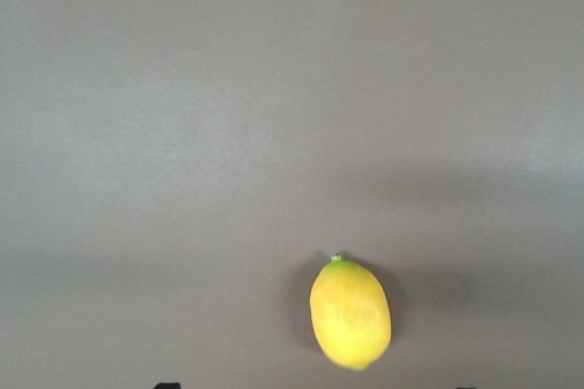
At its longest, the lemon measures roughly four inches.
